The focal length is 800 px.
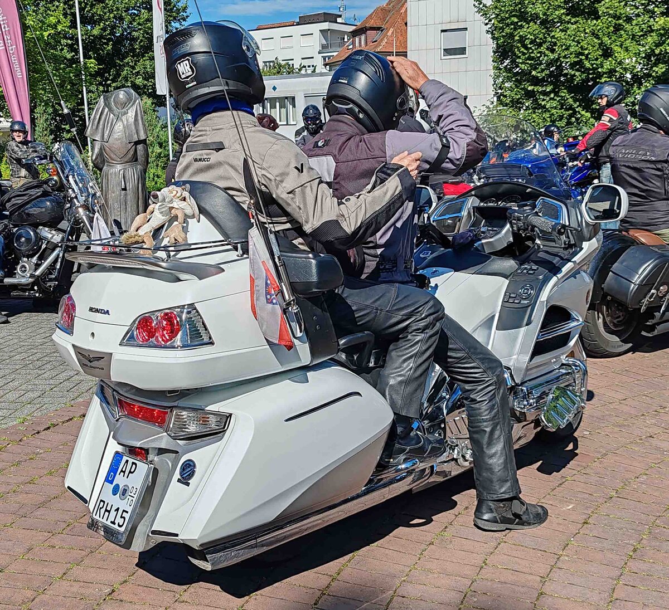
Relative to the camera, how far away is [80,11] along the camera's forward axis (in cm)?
3831

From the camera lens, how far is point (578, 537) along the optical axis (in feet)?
12.1

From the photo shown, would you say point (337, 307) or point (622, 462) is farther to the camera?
point (622, 462)

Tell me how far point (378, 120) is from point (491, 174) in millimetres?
1477

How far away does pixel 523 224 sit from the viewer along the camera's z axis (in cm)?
412

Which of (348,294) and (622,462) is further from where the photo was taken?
(622,462)

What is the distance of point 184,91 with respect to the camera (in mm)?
3205

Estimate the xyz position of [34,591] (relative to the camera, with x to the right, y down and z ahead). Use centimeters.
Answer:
(-121, 116, 324)

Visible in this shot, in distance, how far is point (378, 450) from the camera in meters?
3.18

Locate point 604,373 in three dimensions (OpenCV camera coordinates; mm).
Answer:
(2130, 541, 6312)

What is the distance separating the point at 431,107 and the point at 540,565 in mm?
2080

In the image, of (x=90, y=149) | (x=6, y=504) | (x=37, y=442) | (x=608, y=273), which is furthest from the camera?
(x=90, y=149)

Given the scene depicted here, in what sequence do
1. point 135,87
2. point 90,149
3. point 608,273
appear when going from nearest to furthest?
point 608,273
point 90,149
point 135,87

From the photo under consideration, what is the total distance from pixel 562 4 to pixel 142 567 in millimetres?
27792

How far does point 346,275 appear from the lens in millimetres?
3467

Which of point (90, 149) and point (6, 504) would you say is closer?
point (6, 504)

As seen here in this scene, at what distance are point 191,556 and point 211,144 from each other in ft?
5.10

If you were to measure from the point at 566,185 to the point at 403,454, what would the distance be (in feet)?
7.52

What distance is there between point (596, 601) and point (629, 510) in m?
0.93

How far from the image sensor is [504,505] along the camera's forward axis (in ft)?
12.3

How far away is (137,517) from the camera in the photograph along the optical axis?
9.25 feet

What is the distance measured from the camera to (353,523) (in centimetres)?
380

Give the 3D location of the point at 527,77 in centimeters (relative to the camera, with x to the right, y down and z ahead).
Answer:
(709, -837, 2939)
